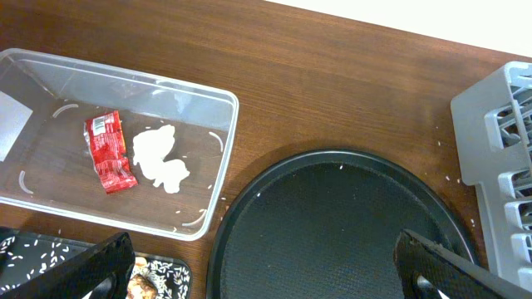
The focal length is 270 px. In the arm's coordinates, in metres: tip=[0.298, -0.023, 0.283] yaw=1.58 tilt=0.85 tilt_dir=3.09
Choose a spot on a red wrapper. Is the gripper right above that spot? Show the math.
Red wrapper: at (104, 137)
Going straight down, the gripper lands at: (249, 257)
Gap right in the picture ≈ -0.218 m
Gap up in the picture ≈ 0.159 m
Picture right, in the arm's axes = (cos(yaw), sin(yaw)) = (cos(1.58), sin(1.58)) = (-0.009, 1.000)
Picture up, in the arm's axes = (-sin(yaw), cos(yaw)) = (-1.000, -0.009)
Move = gap right × picture right + gap up × picture up = -0.218 × (-0.009, 1.000) + 0.159 × (-1.000, -0.009) = (-0.157, -0.219) m
New position = tip + move = (0.298, -0.023) + (-0.157, -0.219) = (0.141, -0.242) m
Distance to move = √((-0.157)² + (-0.219)²) = 0.269 m
Lined up (within 0.02 m)? 0.269 ≥ 0.02, so no
